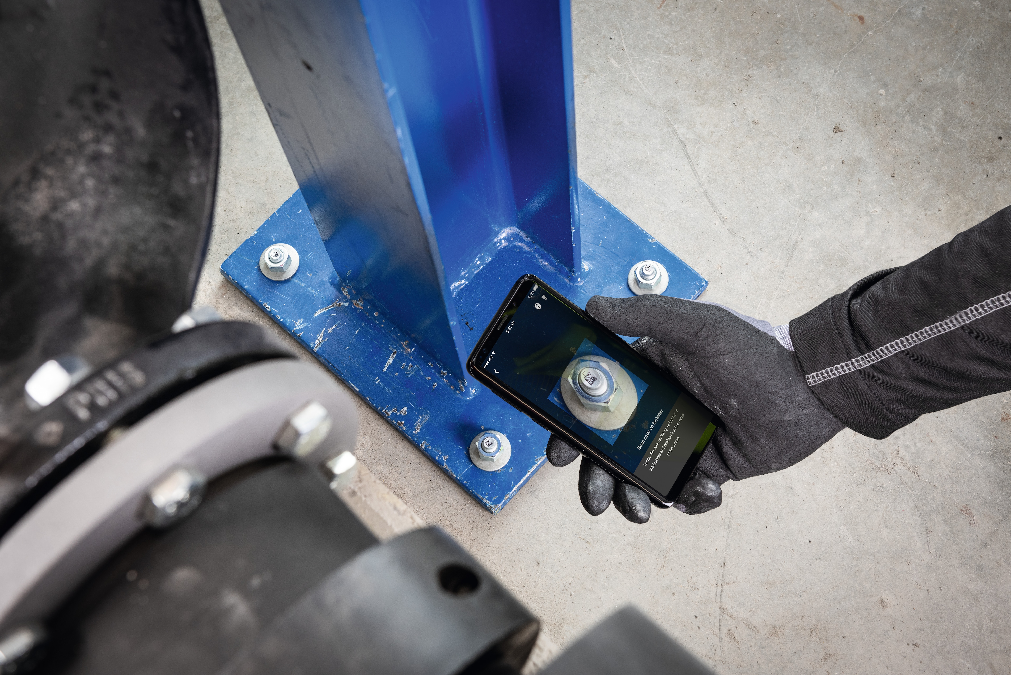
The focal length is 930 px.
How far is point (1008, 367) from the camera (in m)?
0.506
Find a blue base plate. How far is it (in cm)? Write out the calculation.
Location: (416, 370)
Edges: (250, 298), (703, 289)
Size in pixels = sqrt((703 - 250)^2 + (298 - 289)^2) = 453 px
Physical size ≈ 31.8 cm
Distance = focal length * physical size / size in pixels = 930 * 31.8 / 453 = 65.3 cm
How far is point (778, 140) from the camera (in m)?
0.767
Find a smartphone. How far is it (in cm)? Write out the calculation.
Location: (592, 390)
Edges: (495, 317), (694, 466)
Size in pixels = sqrt((694 - 495)^2 + (466 - 317)^2) = 249 px
Physical size ≈ 14.7 cm
Distance = focal length * physical size / size in pixels = 930 * 14.7 / 249 = 54.9 cm
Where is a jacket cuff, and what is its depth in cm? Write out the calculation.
Location: (836, 349)
Edges: (822, 303), (870, 436)
Size in pixels = sqrt((870 - 822)^2 + (436 - 303)^2) = 141 px
Physical size ≈ 8.3 cm
Distance = focal length * physical size / size in pixels = 930 * 8.3 / 141 = 54.7 cm
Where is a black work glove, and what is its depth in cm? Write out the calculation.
Location: (720, 387)
Edges: (552, 435), (843, 425)
Size in pixels = sqrt((843 - 552)^2 + (435 - 425)^2) = 291 px
Physical size ≈ 17.4 cm
Distance = focal length * physical size / size in pixels = 930 * 17.4 / 291 = 55.6 cm
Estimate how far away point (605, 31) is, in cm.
79.5
